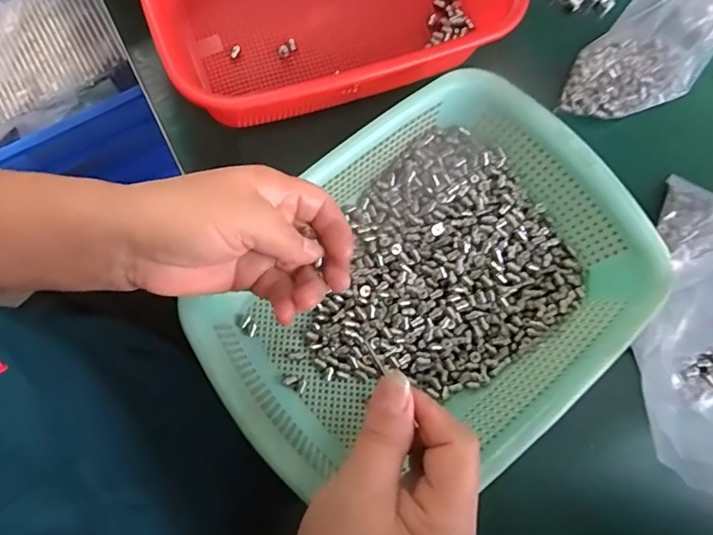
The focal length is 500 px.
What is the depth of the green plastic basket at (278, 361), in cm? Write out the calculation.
Opposite edges: (265, 461), (586, 143)
Actual size ≈ 32.2 cm
Apparent size = sqrt((586 - 265)^2 + (461 - 143)^2) = 452 px
Depth = focal length * actual size / apparent size = 500 * 32.2 / 452 = 35.6 cm
